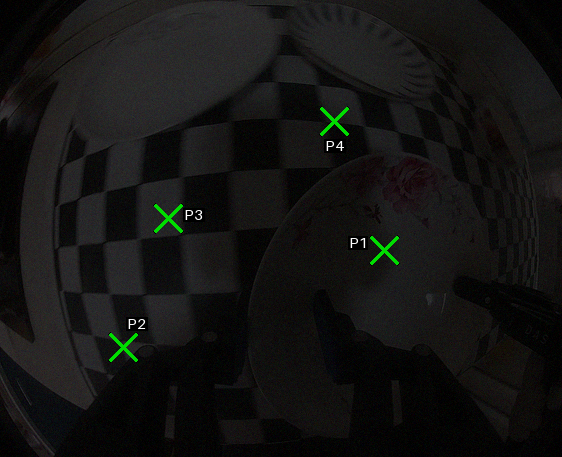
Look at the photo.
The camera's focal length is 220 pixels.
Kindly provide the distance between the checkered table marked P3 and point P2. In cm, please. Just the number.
12.3

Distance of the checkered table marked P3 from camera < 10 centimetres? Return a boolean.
False

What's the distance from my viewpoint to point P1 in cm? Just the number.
16.5

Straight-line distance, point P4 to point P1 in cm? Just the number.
11.9

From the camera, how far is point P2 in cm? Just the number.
13.2

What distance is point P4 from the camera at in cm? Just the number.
16.3

